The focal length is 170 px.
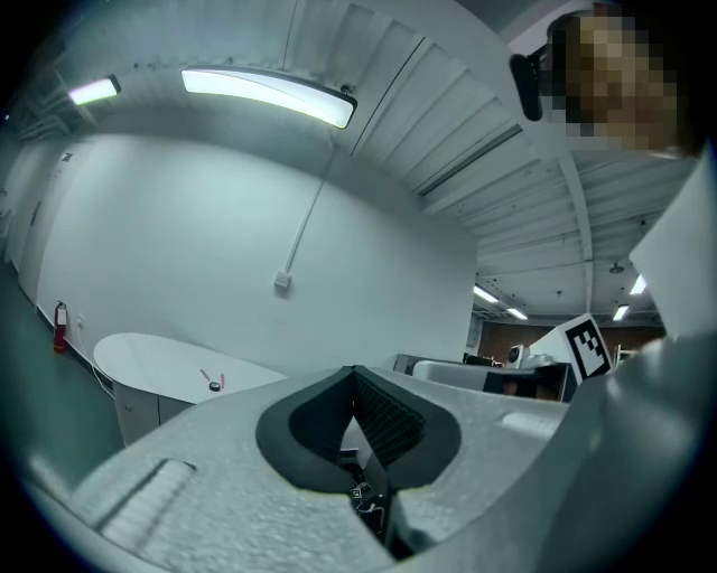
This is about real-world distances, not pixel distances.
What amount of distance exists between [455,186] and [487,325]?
5467mm

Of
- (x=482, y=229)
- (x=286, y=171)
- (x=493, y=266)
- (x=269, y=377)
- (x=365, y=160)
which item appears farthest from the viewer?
(x=493, y=266)

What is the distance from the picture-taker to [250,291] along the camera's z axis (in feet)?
3.248

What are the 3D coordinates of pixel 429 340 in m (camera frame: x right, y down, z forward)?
(0.706, 0.544, 1.501)

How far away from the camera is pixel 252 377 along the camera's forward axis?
778mm

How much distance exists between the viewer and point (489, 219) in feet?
5.380

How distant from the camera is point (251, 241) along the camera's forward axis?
101.4 centimetres

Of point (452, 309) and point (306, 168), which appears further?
point (452, 309)

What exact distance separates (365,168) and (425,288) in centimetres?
126.7

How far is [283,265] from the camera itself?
1085 millimetres

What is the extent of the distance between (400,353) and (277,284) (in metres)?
1.119

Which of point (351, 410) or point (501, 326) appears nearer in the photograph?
point (351, 410)

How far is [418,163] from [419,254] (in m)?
0.851

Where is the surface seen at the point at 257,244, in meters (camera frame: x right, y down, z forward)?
(-0.662, -0.267, 1.027)

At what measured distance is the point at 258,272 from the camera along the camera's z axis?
101.8 centimetres

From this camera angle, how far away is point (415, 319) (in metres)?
1.451

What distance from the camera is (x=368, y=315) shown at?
4.211 feet

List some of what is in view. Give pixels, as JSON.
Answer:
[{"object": "table", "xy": [147, 359]}]
